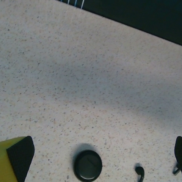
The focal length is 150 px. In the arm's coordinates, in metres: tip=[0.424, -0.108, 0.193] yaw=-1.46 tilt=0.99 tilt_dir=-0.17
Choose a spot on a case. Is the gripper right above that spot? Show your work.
Case: pixel (88, 165)
Where the gripper would land: (62, 156)
Gap right in the picture ≈ 0.040 m
Gap up in the picture ≈ -0.014 m
Picture right, in the arm's axes = (cos(yaw), sin(yaw)) = (cos(-1.46), sin(-1.46)) = (0.111, -0.994)
Picture up, in the arm's axes = (-sin(yaw), cos(yaw)) = (0.994, 0.111)
Move = gap right × picture right + gap up × picture up = 0.040 × (0.111, -0.994) + (-0.014) × (0.994, 0.111) = (-0.009, -0.041) m
New position = tip + move = (0.424, -0.108) + (-0.009, -0.041) = (0.415, -0.149) m
Length of the move = √((-0.009)² + (-0.041)²) = 0.042 m
Lined up (within 0.02 m)? 0.042 ≥ 0.02, so no
